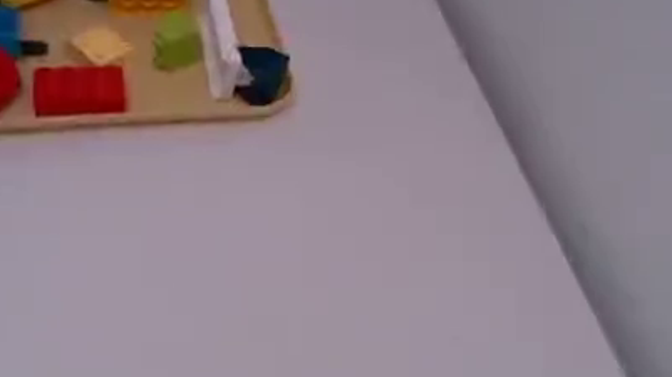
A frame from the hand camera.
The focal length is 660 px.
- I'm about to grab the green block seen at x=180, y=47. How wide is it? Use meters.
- Close to 0.035m.
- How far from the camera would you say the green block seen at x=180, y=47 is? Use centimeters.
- Roughly 50.7cm from the viewpoint.
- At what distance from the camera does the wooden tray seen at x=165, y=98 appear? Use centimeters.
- 50.1cm or so.
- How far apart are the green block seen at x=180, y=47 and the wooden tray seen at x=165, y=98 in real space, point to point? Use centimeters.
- My estimate is 4.2cm.
